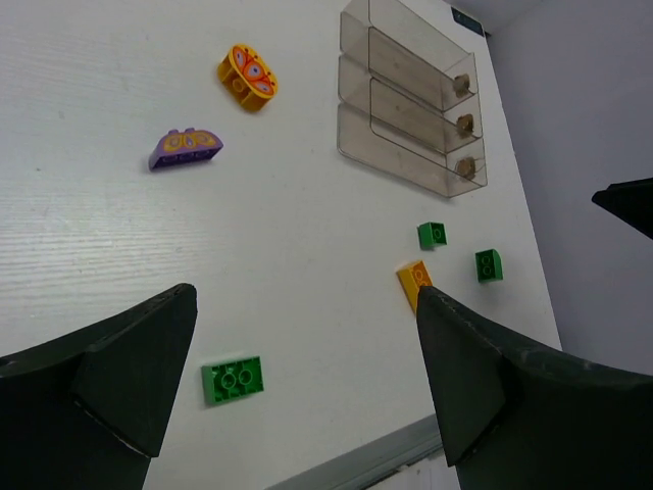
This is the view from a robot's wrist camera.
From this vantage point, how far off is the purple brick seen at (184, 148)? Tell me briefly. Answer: The camera is 35.2 cm from the purple brick seen at (184, 148).
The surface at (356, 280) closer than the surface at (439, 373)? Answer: No
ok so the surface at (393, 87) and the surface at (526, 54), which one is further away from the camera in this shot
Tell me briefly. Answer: The surface at (526, 54) is more distant.
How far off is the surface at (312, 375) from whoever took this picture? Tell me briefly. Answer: Around 41.7 cm.
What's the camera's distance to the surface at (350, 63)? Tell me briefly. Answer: The camera is 55.1 cm from the surface at (350, 63).
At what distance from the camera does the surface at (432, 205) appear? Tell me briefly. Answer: Estimated at 59.9 cm.
